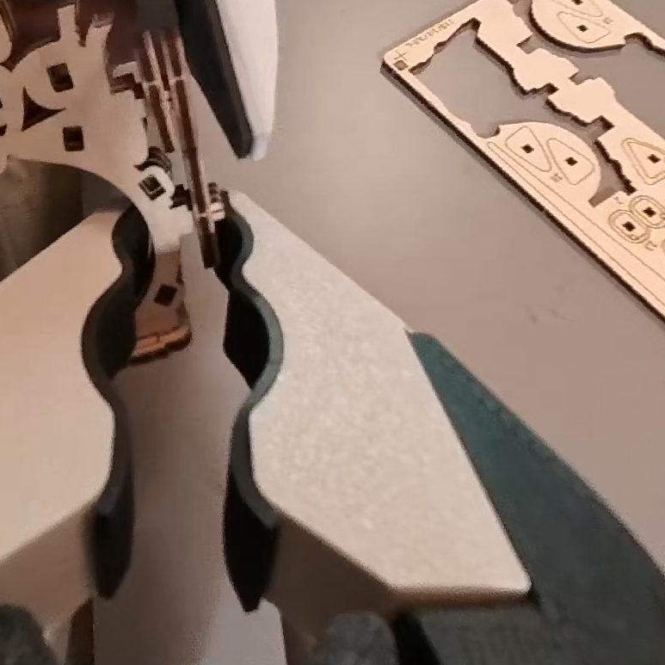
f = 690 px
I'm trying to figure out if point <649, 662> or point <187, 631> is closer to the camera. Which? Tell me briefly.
It's point <649, 662>.
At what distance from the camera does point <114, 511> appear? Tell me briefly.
Somewhere near 7.1 cm.
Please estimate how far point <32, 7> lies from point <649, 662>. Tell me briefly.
I get 10.6 cm.
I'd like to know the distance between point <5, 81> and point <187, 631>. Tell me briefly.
About 14.6 cm, straight-line.
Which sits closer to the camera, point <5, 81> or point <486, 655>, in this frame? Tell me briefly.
That would be point <486, 655>.
